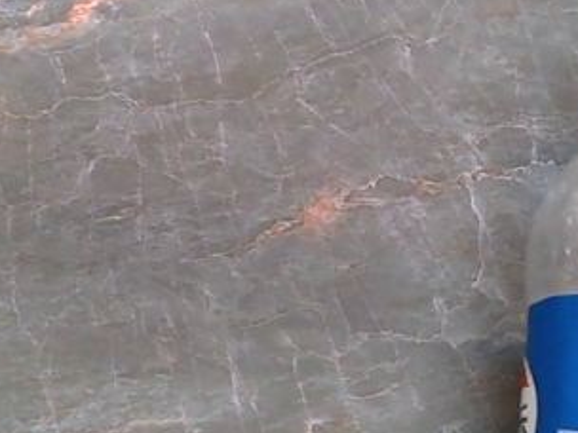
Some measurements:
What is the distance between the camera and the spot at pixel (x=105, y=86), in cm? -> 25.7 cm.
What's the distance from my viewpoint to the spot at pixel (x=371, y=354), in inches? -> 10.0 in.
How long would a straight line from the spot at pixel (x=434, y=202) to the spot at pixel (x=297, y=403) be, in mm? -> 92 mm.
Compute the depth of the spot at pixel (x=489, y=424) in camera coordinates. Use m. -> 0.257 m.
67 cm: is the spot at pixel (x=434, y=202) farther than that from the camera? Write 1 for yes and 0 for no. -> 0
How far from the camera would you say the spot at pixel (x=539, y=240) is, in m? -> 0.262 m.
